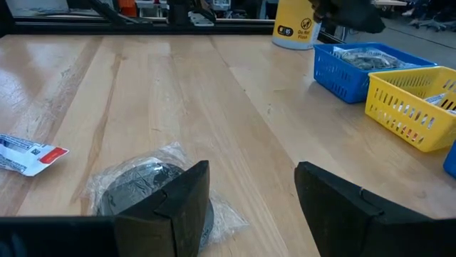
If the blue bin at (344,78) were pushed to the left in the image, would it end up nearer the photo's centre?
Yes
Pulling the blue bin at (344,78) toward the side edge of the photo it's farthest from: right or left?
Left
